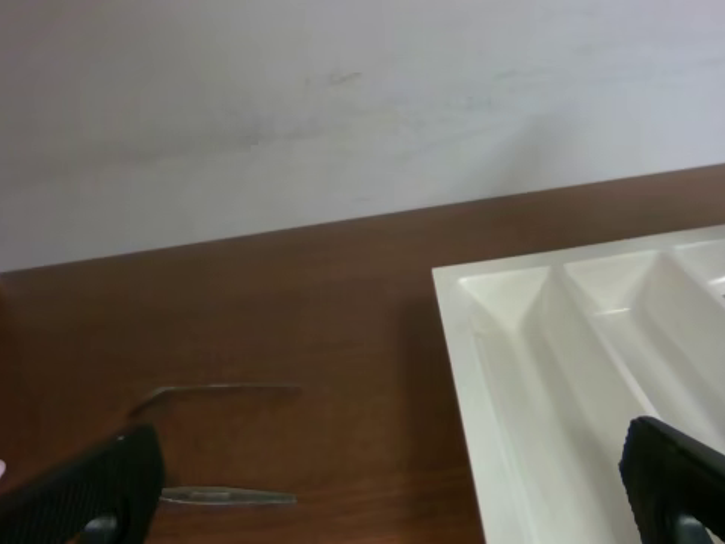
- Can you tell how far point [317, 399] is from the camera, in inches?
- The camera is 14.0 in from point [317, 399].
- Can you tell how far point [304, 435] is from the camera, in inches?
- The camera is 12.9 in from point [304, 435].
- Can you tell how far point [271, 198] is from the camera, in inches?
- The camera is 24.1 in from point [271, 198].
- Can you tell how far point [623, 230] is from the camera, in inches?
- The camera is 18.8 in from point [623, 230].
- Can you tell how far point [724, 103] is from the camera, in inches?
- The camera is 21.1 in from point [724, 103].
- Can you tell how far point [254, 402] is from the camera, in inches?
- The camera is 14.4 in from point [254, 402].
